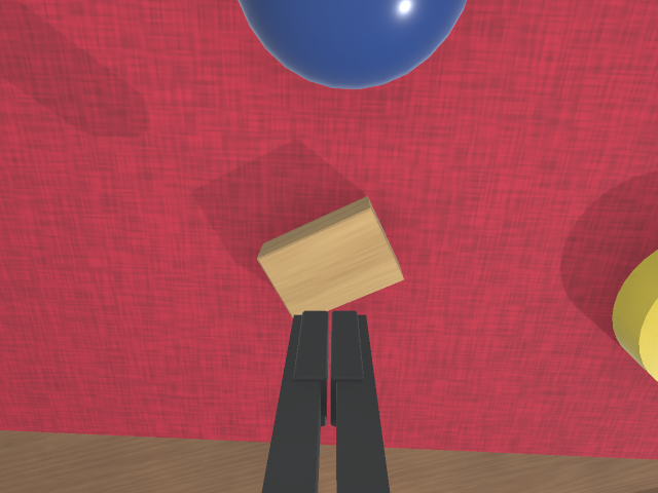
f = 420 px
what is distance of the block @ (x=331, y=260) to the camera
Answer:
approx. 7 inches
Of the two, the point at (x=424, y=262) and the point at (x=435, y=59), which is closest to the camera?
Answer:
the point at (x=435, y=59)
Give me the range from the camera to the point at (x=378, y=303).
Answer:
approx. 8 inches
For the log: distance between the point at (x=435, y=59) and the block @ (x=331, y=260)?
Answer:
approx. 3 inches
